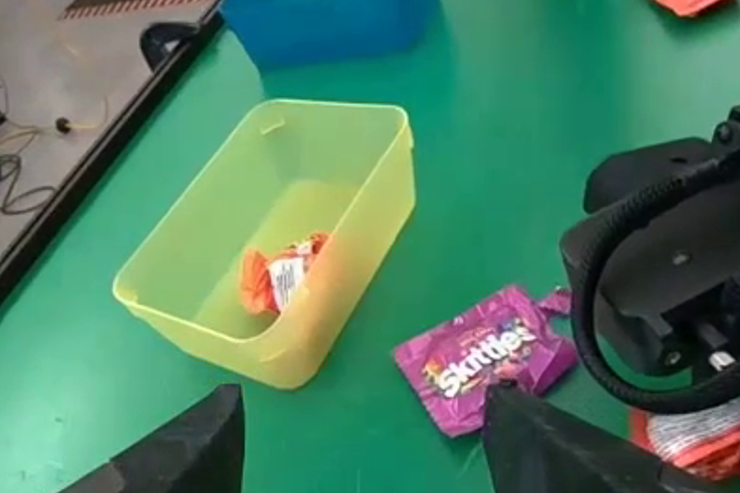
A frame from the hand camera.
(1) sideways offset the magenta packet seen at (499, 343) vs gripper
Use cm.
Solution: right: 8.8
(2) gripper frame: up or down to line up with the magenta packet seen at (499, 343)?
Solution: down
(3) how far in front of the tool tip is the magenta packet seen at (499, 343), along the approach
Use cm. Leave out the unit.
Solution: 19.5
